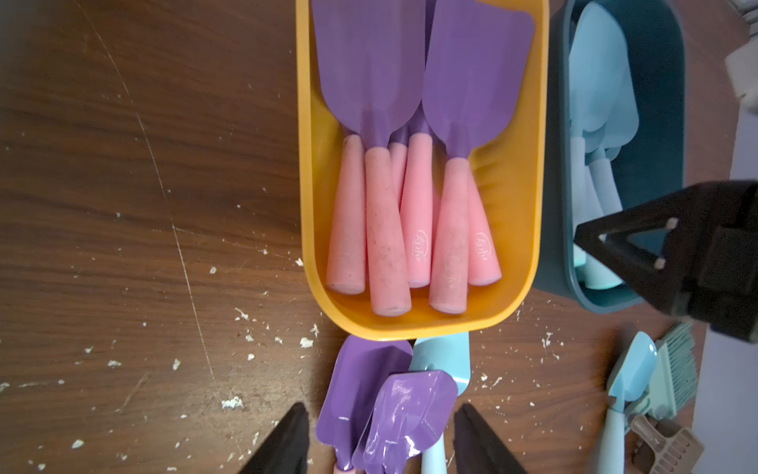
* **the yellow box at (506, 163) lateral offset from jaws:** right: 10 centimeters
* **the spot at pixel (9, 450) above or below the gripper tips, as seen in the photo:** below
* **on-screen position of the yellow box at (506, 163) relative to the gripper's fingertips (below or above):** above
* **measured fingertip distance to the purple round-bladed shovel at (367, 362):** 12 centimeters
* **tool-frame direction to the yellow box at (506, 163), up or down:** up
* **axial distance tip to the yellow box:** 16 centimeters
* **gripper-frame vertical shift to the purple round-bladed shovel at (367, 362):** down: 8 centimeters
